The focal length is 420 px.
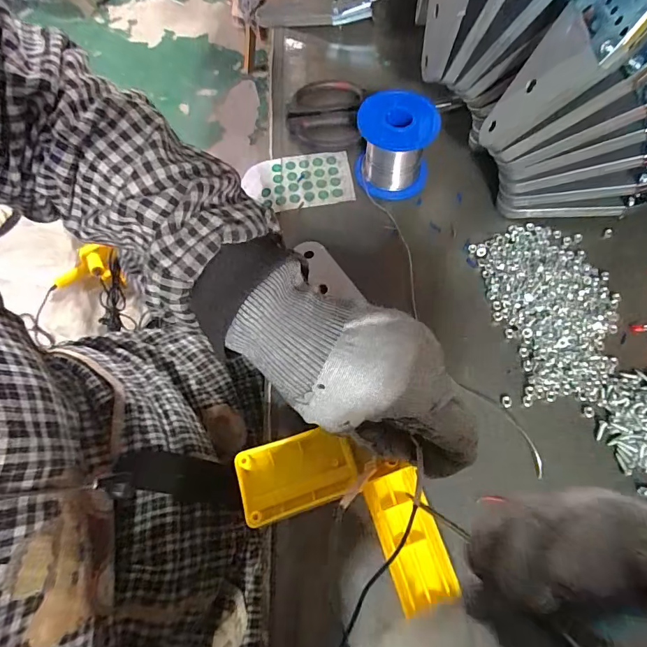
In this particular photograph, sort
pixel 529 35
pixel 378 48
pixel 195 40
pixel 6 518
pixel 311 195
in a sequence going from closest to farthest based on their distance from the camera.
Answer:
pixel 6 518
pixel 529 35
pixel 311 195
pixel 378 48
pixel 195 40

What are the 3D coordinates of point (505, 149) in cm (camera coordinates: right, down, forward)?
(13.3, -12.7, 28.9)

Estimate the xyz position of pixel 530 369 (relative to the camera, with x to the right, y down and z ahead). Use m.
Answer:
(0.153, 0.033, 0.301)

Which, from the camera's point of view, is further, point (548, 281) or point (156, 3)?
point (156, 3)

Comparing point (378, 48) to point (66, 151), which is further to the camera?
point (378, 48)

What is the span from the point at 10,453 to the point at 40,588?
61mm

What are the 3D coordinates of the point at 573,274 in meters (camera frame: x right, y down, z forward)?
(0.200, -0.040, 0.319)

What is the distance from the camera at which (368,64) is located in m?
0.43

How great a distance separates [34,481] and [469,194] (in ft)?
1.19

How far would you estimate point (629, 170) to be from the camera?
28.9cm

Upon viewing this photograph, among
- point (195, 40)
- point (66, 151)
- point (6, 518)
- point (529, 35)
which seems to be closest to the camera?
point (6, 518)

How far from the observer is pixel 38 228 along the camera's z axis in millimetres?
1383

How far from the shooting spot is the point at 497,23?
260 mm

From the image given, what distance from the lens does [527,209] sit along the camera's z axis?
339 mm

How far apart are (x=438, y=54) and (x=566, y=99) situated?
107 millimetres

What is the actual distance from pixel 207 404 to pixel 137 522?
133mm

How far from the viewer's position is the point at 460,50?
0.28m

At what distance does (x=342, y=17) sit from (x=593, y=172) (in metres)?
0.31

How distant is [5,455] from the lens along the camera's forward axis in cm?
18.3

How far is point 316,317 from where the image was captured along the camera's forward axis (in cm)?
21.7

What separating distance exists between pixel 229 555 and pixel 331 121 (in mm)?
403

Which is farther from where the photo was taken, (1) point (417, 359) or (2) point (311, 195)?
(2) point (311, 195)

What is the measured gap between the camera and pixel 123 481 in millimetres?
243
